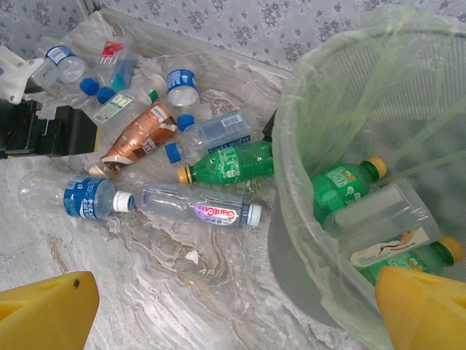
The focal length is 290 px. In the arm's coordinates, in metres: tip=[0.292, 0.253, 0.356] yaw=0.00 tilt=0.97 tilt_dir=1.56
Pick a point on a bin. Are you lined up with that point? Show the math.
Bin: pixel (379, 91)
Going straight down, the gripper lands at: (237, 327)
Offset right in the picture ~ 0.151 m
Offset up in the picture ~ 0.202 m
Picture right, in the arm's axes = (cos(yaw), sin(yaw)) = (cos(0.00), sin(0.00)) = (1.000, 0.000)
Picture up, in the arm's axes = (-sin(yaw), cos(yaw)) = (0.000, 1.000)
Move = offset right * picture right + offset up * picture up = 0.151 * (1.000, 0.000) + 0.202 * (0.000, 1.000) = (0.151, 0.202) m
New position = tip + move = (0.292, 0.253) + (0.151, 0.202) = (0.443, 0.455) m
Length of the move = sqrt(0.151**2 + 0.202**2) = 0.252 m
Lined up (within 0.02 m)? 0.252 >= 0.02, so no
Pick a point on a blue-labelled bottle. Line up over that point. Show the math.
Blue-labelled bottle: pixel (86, 197)
Going straight down, the gripper lands at: (237, 327)
Offset right in the picture ~ -0.211 m
Offset up in the picture ~ 0.165 m
Picture right, in the arm's axes = (cos(yaw), sin(yaw)) = (cos(0.00), sin(0.00)) = (1.000, 0.000)
Picture up, in the arm's axes = (-sin(yaw), cos(yaw)) = (0.000, 1.000)
Move = offset right * picture right + offset up * picture up = -0.211 * (1.000, 0.000) + 0.165 * (0.000, 1.000) = (-0.211, 0.165) m
New position = tip + move = (0.292, 0.253) + (-0.211, 0.165) = (0.081, 0.418) m
Length of the move = sqrt((-0.211)**2 + 0.165**2) = 0.268 m
Lined up to begin with (within 0.02 m)? 0.268 >= 0.02, so no
